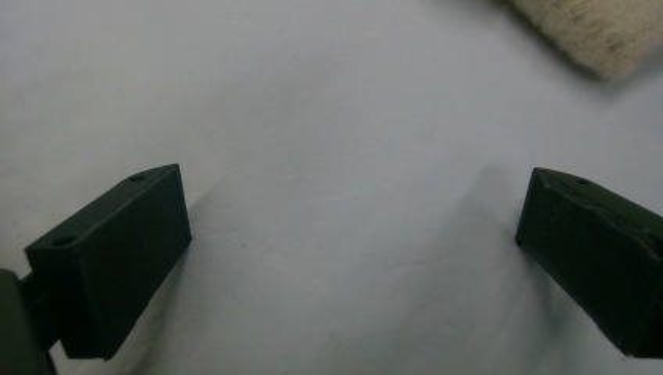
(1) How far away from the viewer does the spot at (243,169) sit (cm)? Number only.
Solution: 10.6
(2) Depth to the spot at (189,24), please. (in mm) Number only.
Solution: 130
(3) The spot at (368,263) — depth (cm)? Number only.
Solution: 9.5
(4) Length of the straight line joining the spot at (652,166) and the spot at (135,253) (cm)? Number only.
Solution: 15.2
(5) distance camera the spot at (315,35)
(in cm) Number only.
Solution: 12.9
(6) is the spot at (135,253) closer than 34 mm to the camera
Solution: No
